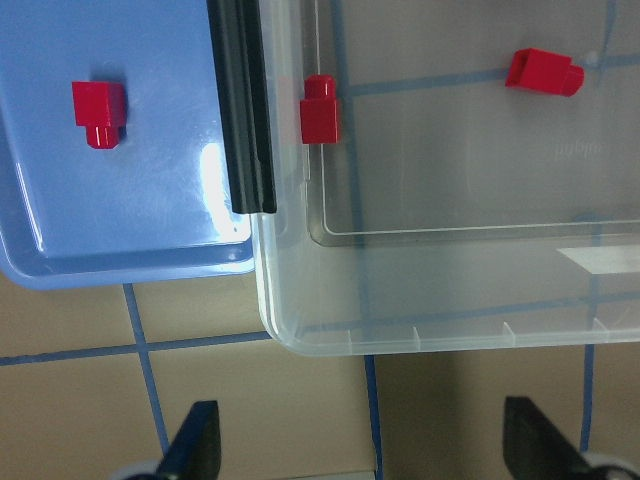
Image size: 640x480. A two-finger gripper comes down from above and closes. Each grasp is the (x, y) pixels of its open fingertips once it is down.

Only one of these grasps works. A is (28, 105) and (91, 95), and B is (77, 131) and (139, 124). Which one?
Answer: B

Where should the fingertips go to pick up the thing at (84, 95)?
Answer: [[70, 116], [141, 118]]

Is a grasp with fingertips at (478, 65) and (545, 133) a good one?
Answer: No

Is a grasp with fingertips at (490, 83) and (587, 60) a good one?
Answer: Yes

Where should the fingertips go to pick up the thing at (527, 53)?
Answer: [[530, 107], [551, 44]]

